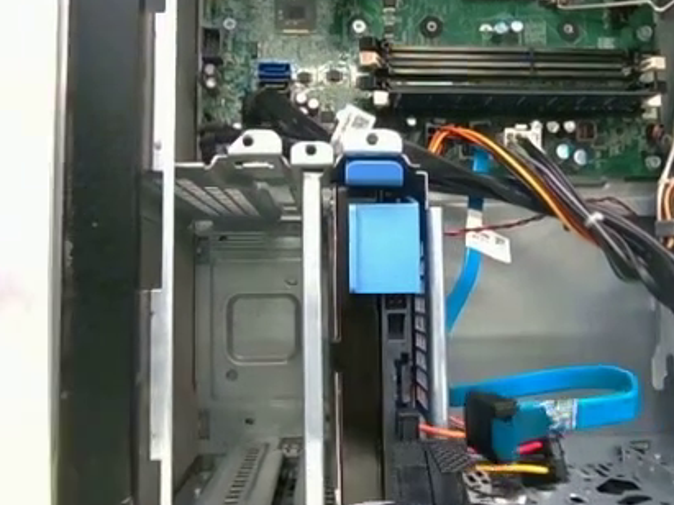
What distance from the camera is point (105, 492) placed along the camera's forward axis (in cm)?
16.9

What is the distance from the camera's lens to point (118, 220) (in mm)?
172

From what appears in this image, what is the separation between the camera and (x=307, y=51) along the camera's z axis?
1.097 feet

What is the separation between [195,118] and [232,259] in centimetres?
7.4

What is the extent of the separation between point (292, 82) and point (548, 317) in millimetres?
185

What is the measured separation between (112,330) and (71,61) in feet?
0.234

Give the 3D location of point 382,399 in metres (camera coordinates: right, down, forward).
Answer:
(0.014, 0.043, 0.193)

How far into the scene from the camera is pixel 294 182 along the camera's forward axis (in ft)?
0.739

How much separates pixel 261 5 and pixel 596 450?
292 millimetres

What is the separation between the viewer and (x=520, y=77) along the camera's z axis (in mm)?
328

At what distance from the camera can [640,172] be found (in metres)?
0.336

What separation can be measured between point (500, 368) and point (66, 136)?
251 millimetres

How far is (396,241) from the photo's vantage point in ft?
0.623

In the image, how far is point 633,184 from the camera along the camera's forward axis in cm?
34.2

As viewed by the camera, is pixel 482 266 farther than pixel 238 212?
Yes

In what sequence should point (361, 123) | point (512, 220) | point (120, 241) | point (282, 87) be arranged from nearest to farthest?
point (120, 241) → point (361, 123) → point (512, 220) → point (282, 87)

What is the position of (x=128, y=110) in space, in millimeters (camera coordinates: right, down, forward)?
(-55, -37, 174)

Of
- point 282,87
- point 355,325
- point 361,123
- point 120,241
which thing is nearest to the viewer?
point 120,241

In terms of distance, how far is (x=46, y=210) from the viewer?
347mm

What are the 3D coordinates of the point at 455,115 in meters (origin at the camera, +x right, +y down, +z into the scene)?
(0.061, -0.070, 0.328)

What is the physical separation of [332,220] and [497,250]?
0.114 m

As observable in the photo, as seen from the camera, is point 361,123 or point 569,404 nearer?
point 569,404
